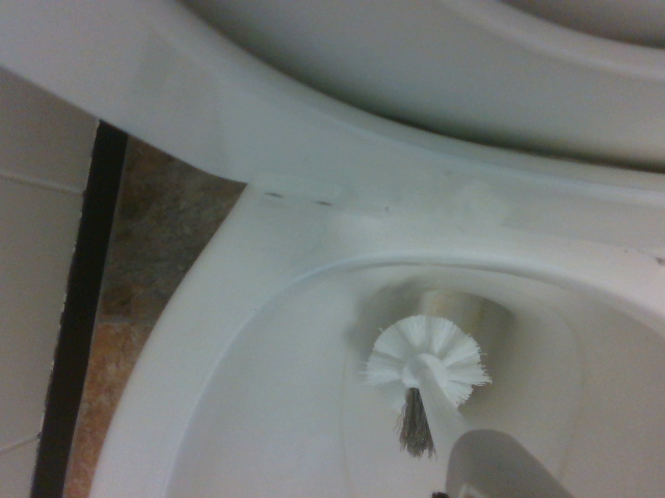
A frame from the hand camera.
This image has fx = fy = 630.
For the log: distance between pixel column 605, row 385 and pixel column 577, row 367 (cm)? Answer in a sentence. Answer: A straight line from pixel column 605, row 385 to pixel column 577, row 367 would be 2.5 cm long.
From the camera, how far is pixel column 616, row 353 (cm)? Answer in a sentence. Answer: Pixel column 616, row 353 lies at roughly 37.4 cm from the camera.
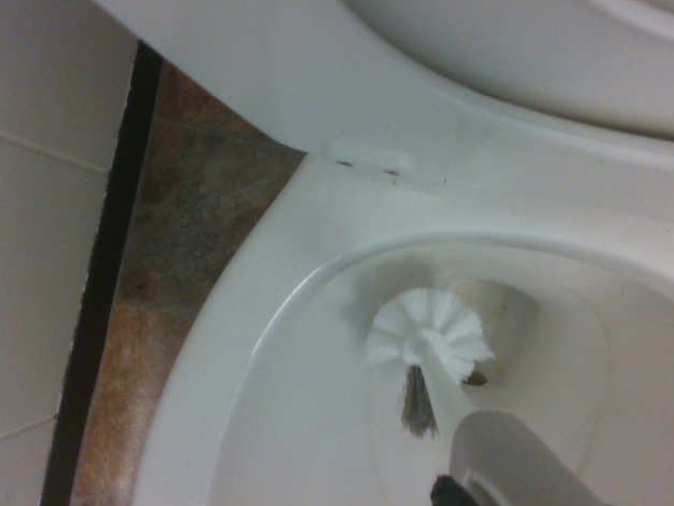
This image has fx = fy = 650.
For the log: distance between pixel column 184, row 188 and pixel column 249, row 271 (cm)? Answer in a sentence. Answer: A straight line from pixel column 184, row 188 to pixel column 249, row 271 would be 38.1 cm long.
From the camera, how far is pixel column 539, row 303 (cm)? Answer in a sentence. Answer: Pixel column 539, row 303 lies at roughly 49.2 cm from the camera.
